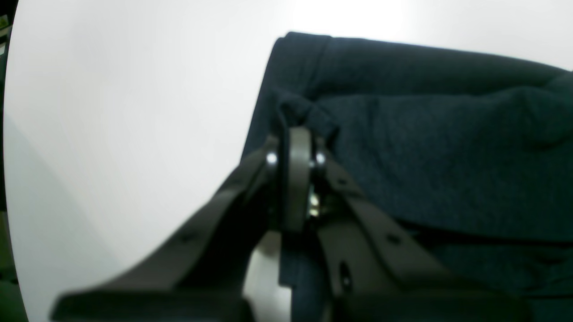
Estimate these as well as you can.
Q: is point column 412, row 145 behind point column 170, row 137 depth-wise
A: Nope.
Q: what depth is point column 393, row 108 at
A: About 0.128 m.
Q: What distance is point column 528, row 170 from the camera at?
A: About 0.114 m.
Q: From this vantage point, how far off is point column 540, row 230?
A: About 0.111 m.
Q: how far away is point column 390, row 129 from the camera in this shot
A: About 0.127 m.
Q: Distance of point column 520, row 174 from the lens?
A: About 0.115 m.
